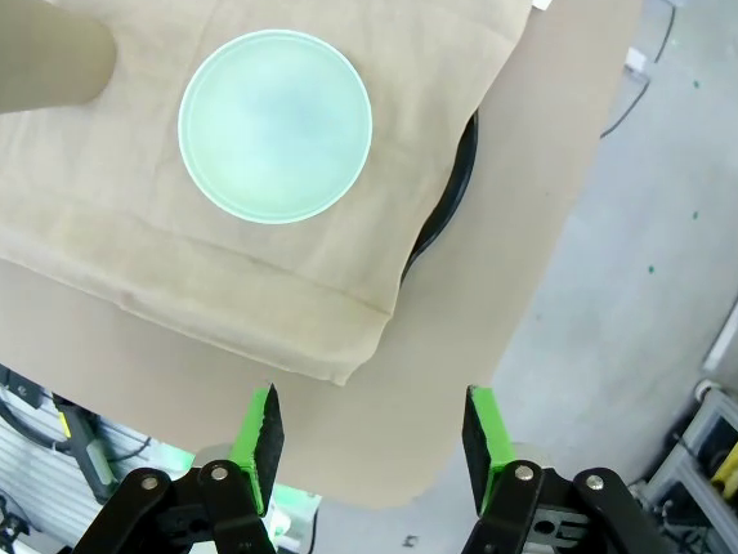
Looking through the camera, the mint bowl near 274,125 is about 0.258m away.
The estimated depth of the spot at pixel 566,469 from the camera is 1.546m.
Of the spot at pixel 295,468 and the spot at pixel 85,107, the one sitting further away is the spot at pixel 295,468.
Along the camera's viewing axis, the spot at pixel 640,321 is 1.361m out.
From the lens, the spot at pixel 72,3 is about 0.266m away.
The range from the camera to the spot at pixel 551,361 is 1.403m.
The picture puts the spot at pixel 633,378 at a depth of 1.425m.
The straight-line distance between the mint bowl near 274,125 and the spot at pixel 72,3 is 0.215m.
